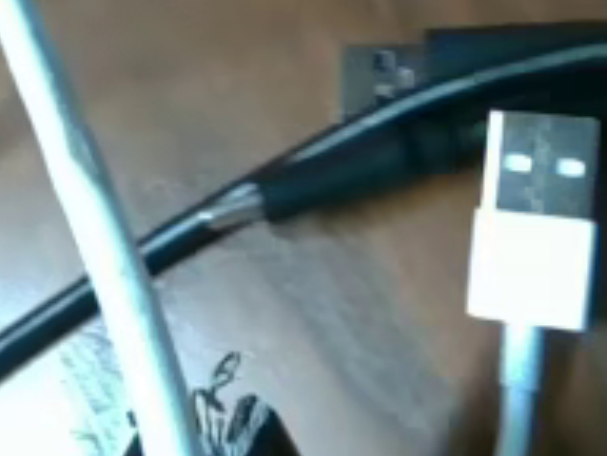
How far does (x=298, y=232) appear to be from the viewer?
147mm

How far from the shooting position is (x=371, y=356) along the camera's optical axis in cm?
14.2

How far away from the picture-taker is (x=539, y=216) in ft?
0.428

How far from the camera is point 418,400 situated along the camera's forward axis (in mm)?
140

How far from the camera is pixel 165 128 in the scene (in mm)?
153

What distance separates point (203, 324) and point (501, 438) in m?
0.042

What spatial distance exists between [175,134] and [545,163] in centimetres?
5.4

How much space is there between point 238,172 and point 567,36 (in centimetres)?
4.9

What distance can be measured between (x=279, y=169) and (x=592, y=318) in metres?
0.045

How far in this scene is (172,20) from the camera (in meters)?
0.156

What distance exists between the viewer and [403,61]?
0.147 metres

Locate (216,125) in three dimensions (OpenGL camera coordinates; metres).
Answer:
(-0.013, 0.015, -0.152)

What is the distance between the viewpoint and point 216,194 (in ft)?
0.481

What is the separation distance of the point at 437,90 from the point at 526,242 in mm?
23

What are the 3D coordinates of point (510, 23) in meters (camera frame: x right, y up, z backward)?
(0.029, 0.029, -0.147)

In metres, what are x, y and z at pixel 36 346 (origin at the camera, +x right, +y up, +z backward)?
(-0.040, -0.017, -0.150)

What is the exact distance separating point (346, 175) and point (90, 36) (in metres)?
0.049

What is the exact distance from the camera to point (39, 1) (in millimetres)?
161
